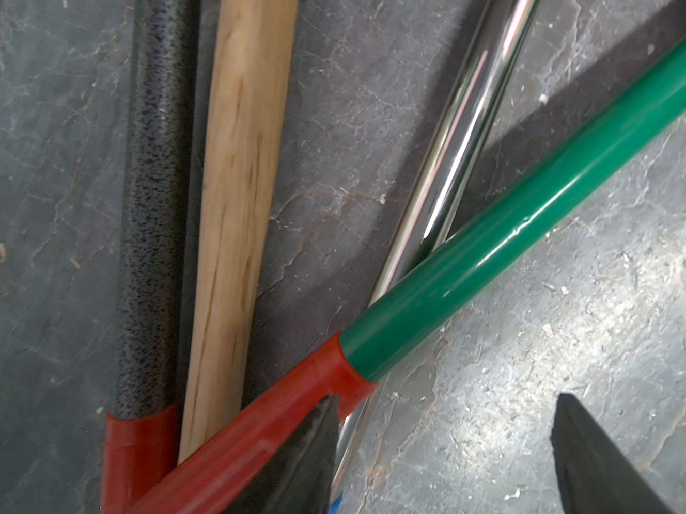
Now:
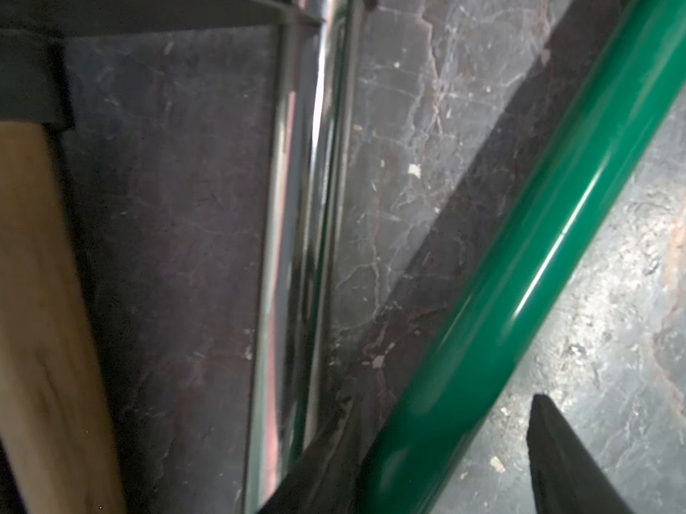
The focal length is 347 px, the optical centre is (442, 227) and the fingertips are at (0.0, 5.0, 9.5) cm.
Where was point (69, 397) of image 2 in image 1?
[262, 181]
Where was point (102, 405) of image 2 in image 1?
[270, 201]
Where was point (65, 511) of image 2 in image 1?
[236, 262]
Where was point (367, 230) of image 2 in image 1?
[498, 132]
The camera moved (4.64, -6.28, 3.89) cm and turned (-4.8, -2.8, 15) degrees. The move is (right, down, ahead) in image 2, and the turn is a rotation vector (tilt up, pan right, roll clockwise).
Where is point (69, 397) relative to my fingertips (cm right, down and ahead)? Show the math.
In image 1: (262, 181)
Lens distortion: small
Corrected for the turn = (262, 181) rotated by (4.8, 2.8, -15) degrees = (272, 198)
Shift in x = 272 − 69 = 203 px
Pixels from centre = 272 − 442 = -170 px
Depth = (focal length × move right − pixels from centre × move ahead) / shift = (347 × 4.64 − (-170) × 3.89) / 203 = (1610.08 − (-661.3)) / 203 = 2271.38 / 203 = 11.2 cm
Right of the camera ≈ -12.1 cm
Down from the camera ≈ 5.2 cm
From the fingertips = (right, down, depth) − fingertips = (-12.1, 5.2, 11.2) − (0.0, 5.0, 9.5) = (-12.1, 0.2, 1.7) cm
If I closed now, would that point be between the fingertips? no
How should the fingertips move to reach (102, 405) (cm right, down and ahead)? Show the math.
In image 1: (270, 201)
Lens distortion: small
Corrected for the turn = (270, 201) rotated by (4.8, 2.8, -15) degrees = (285, 215)
Shift in y = 215 − 405 = -190 px
Pixels from centre = 215 − 227 = -12 px
Depth = (focal length × move down − pixels from centre × move ahead) / shift = (347 × (-6.28) − (-12) × 3.89) / (-190) = (-2179.16 − (-46.68)) / (-190) = -2132.48 / (-190) = 11.2 cm
Right of the camera ≈ -11.0 cm
Down from the camera ≈ 5.4 cm
From the fingertips = (right, down, depth) − fingertips = (-11.0, 5.4, 11.2) − (0.0, 5.0, 9.5) = (-11.0, 0.4, 1.7) cm
If I closed now, would that point be between the fingertips? no
